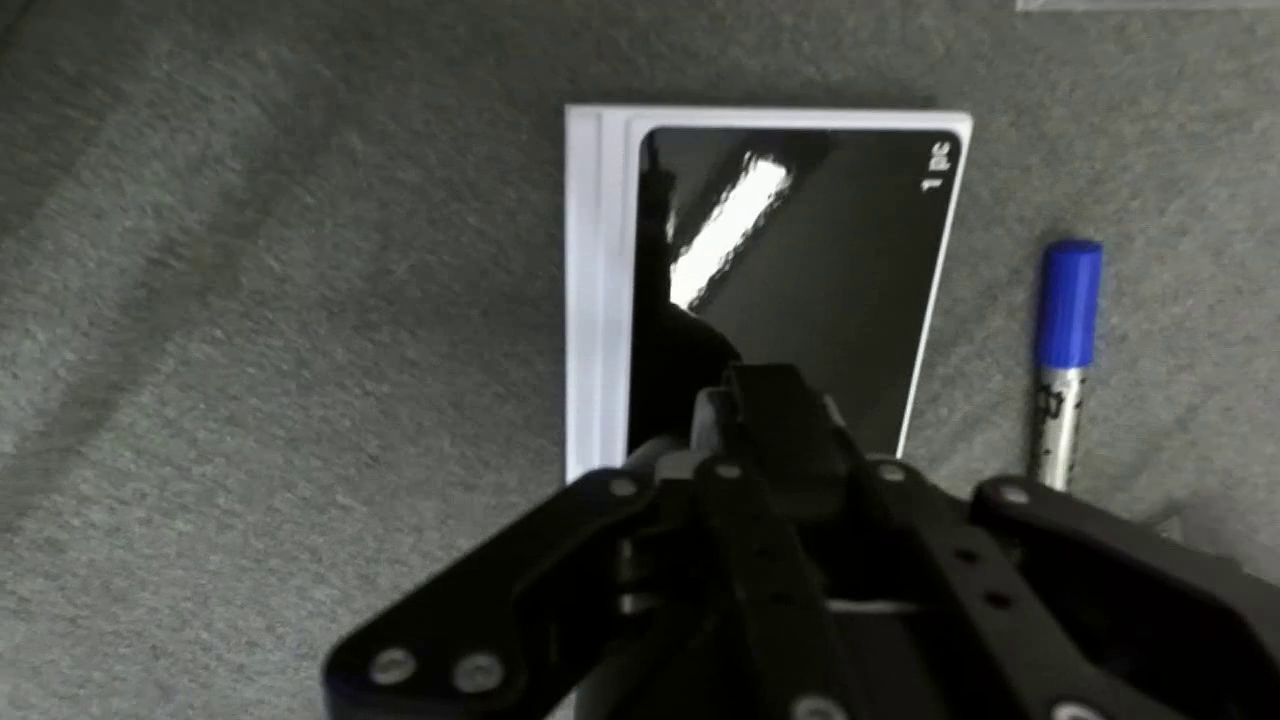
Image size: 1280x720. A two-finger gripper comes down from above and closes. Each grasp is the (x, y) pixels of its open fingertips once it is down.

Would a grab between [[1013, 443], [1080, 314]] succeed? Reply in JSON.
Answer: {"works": false, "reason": "finger_hits_object"}

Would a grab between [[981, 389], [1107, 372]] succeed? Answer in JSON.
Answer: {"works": true}

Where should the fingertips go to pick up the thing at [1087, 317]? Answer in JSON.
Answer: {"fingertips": [[977, 305], [1115, 368]]}

